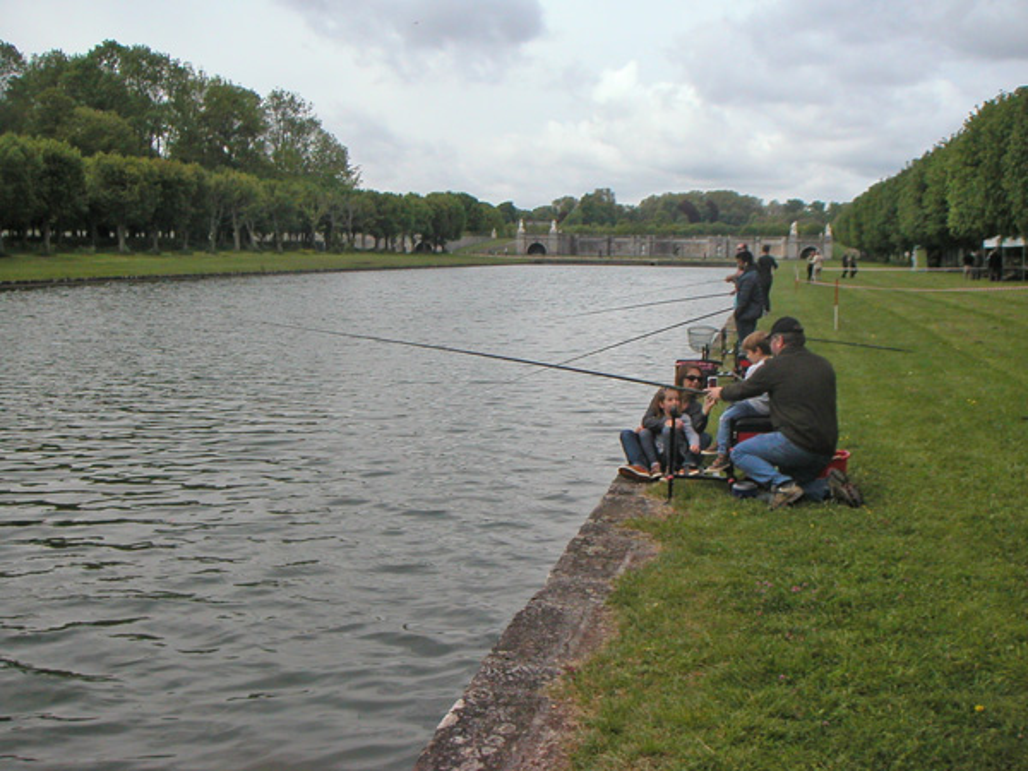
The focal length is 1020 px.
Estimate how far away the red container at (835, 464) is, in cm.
945.3
